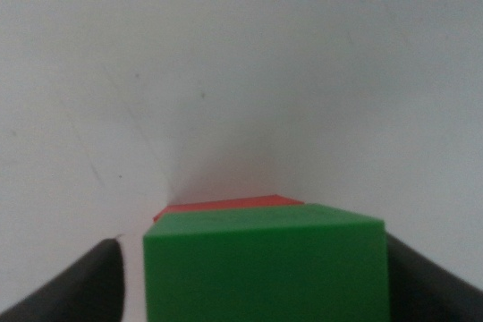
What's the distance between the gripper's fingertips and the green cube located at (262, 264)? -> ~1.4 in.
